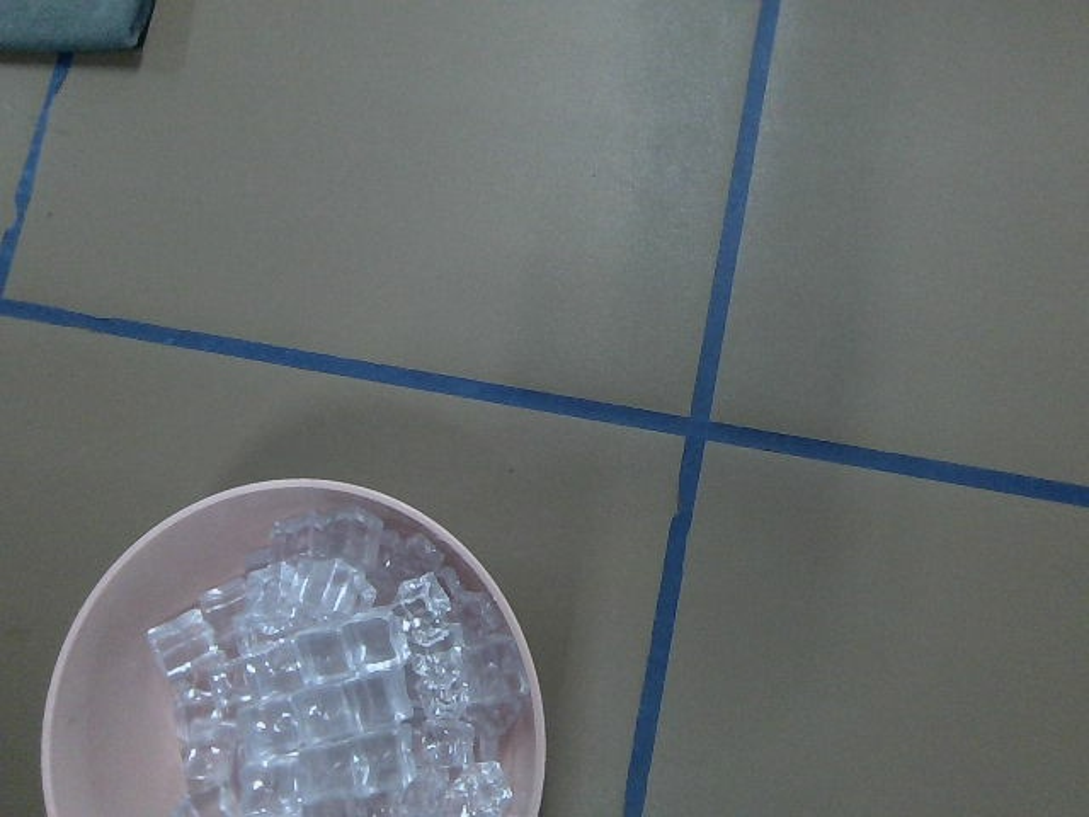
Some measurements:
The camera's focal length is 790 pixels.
Prompt: Taking x to grow rightward, would the offset dx = x_centre - x_object for the ice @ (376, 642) be negative or positive?
Response: Positive

Prompt: Would the pink bowl @ (111, 765) get closer to the centre if the camera's view shifted right?
Response: No

